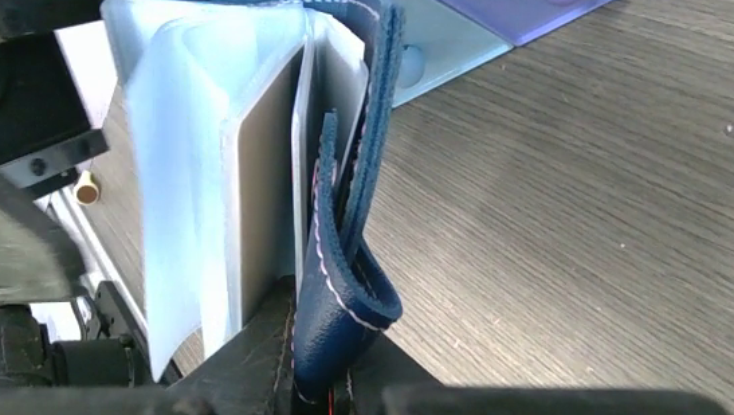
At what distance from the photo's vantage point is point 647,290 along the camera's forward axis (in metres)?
0.22

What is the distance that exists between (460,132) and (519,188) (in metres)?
0.04

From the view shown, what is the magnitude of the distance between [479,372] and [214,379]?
0.20 metres

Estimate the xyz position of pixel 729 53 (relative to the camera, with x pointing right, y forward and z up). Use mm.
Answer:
(125, 209, 53)

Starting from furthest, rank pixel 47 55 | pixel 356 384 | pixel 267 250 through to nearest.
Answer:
pixel 47 55 > pixel 267 250 > pixel 356 384

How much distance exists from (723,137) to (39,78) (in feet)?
0.76

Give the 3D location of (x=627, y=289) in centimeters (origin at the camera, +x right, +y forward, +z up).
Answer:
(9.7, 22.2, -3.1)

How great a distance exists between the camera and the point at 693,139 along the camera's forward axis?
21.4 cm

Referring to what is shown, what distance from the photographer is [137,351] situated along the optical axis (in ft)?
1.52

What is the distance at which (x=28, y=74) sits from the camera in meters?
0.18

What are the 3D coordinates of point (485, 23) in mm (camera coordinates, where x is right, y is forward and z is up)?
(47, 241, 74)

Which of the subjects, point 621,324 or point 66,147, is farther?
point 621,324

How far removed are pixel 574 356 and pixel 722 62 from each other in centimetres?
11.9

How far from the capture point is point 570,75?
248 millimetres

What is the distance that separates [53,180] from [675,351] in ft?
0.74

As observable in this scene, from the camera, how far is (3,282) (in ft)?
0.36

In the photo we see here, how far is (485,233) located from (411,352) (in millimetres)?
71

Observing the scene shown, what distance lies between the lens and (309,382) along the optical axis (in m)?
0.08

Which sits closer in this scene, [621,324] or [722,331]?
[722,331]

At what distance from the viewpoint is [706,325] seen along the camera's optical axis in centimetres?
20.3

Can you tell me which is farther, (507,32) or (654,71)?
(507,32)

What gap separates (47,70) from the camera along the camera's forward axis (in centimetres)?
18.7

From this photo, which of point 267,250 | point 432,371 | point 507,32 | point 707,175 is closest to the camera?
point 267,250
